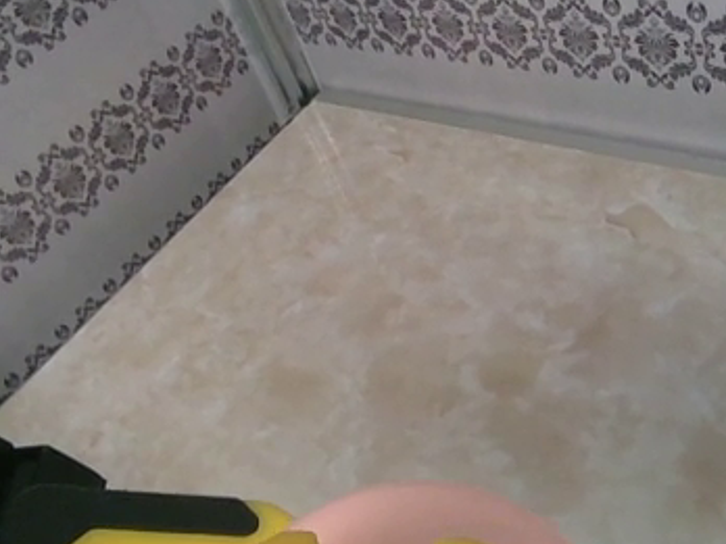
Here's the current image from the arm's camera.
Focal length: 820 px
closer to camera: point column 407, row 236 or point column 122, row 199?
It's point column 407, row 236.
closer to camera: point column 199, row 201 or point column 516, row 372?
It's point column 516, row 372.
closer to camera: point column 268, row 347 or point column 236, row 228?
It's point column 268, row 347.
What's the distance to point column 359, row 149 from the camera position? No need to be exact.
Close to 72 cm.
